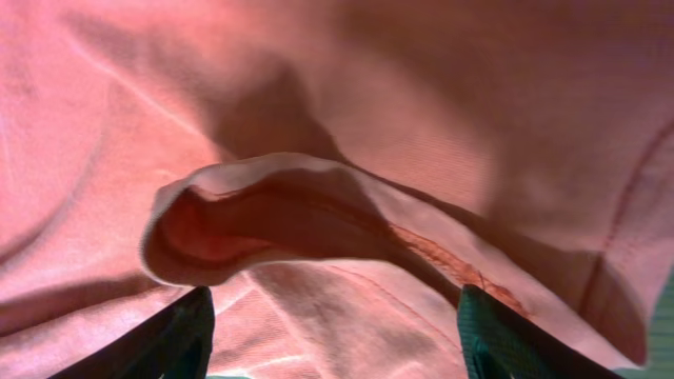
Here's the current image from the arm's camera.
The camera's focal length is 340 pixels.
in-plane offset from the gripper's centerline to the fabric seen at (476, 111)	Right: 4.2 cm / up: 5.0 cm
range to the fabric seen at (476, 111)	10.0 cm
